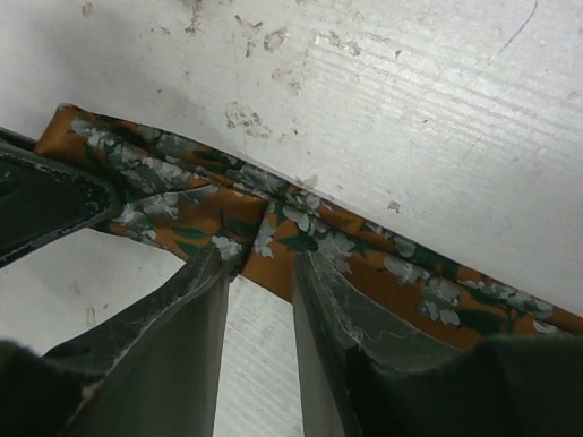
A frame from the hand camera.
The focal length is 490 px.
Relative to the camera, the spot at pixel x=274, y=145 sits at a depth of 19 centimeters.
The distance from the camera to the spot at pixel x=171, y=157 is 18 centimeters.
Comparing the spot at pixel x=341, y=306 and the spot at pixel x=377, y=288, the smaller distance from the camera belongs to the spot at pixel x=341, y=306.
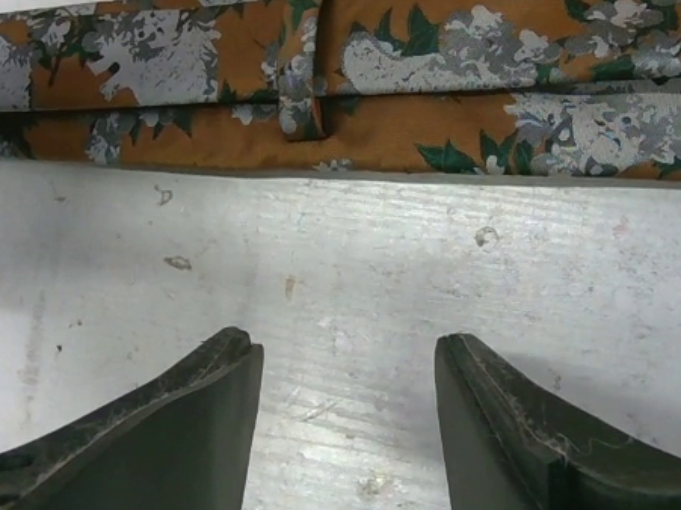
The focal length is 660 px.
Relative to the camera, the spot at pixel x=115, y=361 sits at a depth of 23 centimeters.
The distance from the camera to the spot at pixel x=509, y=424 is 9 centimeters.
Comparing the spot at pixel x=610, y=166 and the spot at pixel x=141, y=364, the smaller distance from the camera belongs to the spot at pixel x=610, y=166.
